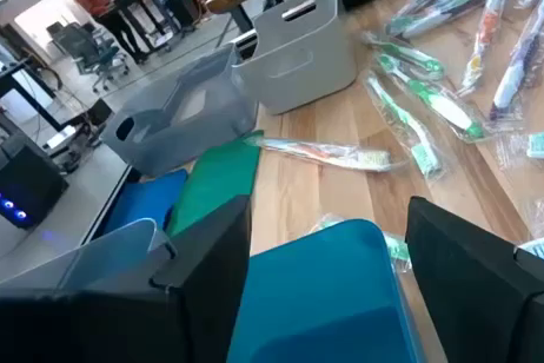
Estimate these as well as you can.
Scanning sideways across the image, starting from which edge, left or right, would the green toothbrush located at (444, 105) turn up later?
left

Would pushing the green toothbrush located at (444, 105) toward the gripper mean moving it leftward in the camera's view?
yes

